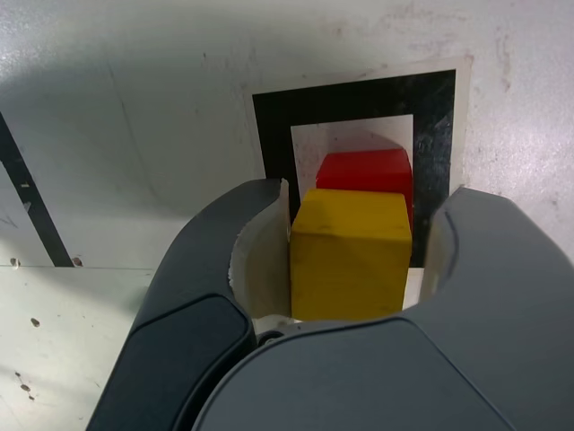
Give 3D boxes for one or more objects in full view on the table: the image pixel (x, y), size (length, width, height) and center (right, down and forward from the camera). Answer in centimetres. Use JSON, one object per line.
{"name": "red block", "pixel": [380, 171], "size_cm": [3.9, 2.1, 4.0], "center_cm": [3.7, -1.8, 16.8]}

